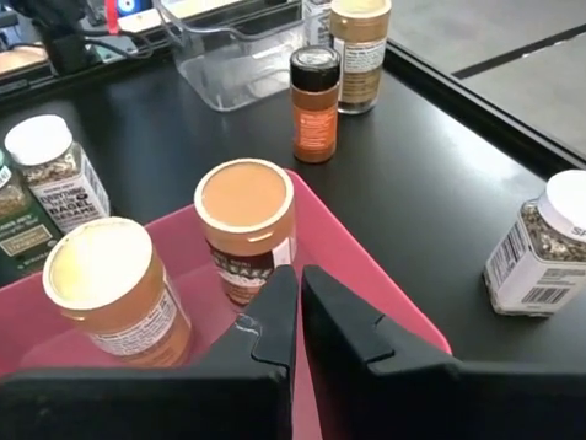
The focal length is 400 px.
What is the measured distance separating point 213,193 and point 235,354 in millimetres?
183

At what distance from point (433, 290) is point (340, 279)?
0.08 metres

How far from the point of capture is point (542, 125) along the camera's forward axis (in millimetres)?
1789

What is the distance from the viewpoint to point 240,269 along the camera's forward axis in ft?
0.80

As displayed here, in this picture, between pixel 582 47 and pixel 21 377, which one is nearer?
pixel 21 377

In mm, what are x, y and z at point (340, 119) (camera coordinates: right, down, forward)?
(54, -114, 460)

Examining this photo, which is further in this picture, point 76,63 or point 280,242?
point 76,63

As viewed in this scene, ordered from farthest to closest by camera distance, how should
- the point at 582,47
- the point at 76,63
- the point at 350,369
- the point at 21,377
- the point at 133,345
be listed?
the point at 582,47, the point at 76,63, the point at 133,345, the point at 350,369, the point at 21,377

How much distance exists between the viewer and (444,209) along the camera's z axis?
1.217ft

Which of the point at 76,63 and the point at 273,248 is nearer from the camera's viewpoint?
the point at 273,248

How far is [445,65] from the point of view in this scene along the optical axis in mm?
2132

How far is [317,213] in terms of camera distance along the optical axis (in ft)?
0.96

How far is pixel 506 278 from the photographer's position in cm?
28.2

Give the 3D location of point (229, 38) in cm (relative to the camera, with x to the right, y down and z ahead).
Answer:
(-6.7, -18.9, 41.1)

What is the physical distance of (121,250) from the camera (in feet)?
0.69

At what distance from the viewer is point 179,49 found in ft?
1.54

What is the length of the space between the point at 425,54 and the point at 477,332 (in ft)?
7.33

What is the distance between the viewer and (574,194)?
0.770ft

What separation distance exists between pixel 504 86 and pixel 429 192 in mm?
1943

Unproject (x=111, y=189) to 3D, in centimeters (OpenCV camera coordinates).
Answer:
(-18.7, -3.1, 39.8)

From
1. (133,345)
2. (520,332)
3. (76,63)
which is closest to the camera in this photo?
(133,345)

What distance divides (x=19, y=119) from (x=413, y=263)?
1.628 ft

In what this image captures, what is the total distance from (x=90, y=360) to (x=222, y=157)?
0.23 metres
